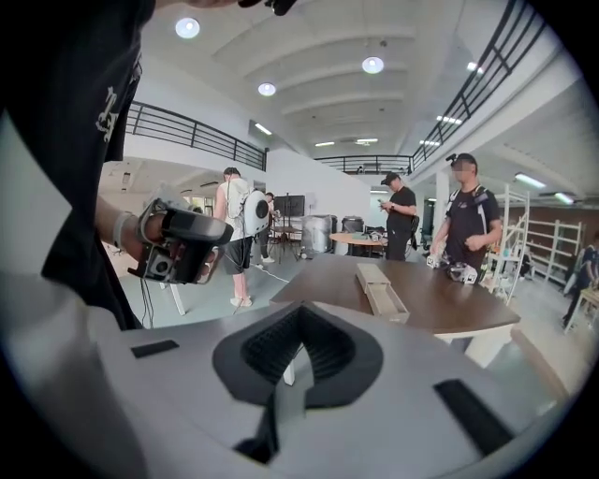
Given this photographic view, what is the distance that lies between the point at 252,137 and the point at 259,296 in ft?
18.947

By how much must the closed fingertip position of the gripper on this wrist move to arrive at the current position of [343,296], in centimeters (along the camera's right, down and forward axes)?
(20.4, 22.7, 49.7)

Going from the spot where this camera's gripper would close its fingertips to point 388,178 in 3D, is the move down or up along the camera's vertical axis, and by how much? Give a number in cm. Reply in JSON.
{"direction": "up", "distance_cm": 83.9}

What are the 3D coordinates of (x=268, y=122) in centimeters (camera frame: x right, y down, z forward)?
(-134.1, -461.2, 477.6)

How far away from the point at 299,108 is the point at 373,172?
4.100 m

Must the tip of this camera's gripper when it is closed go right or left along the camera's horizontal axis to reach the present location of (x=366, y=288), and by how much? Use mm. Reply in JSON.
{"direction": "right", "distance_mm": 311}

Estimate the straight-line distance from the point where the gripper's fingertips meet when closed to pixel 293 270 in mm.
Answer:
2750

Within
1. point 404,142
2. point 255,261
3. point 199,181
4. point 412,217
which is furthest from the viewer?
point 404,142

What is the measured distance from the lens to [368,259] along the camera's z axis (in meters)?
1.082

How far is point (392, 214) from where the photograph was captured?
68.64 inches

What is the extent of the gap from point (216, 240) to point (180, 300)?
184.9 centimetres

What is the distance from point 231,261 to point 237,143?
447.6 centimetres

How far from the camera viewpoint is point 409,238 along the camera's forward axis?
1657 mm

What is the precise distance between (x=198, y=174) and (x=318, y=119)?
17.458 feet

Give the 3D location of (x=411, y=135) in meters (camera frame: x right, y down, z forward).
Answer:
(4.712, -4.279, 4.349)

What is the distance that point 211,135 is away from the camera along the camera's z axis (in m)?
3.073

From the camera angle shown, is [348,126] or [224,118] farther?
[348,126]

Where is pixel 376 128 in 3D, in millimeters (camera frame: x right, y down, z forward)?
(3473, -4898, 5115)

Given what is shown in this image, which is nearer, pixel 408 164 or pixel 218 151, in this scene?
pixel 218 151

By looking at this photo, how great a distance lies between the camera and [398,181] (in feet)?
5.381

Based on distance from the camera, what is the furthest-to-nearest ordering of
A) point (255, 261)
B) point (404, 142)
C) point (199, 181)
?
point (404, 142) > point (199, 181) > point (255, 261)

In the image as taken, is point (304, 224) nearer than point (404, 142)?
Yes

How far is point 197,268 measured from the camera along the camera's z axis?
16.2 centimetres

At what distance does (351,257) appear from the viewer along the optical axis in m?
1.133

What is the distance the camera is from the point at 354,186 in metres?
4.124

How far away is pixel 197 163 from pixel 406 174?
7.438 metres

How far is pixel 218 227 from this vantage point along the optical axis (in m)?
0.144
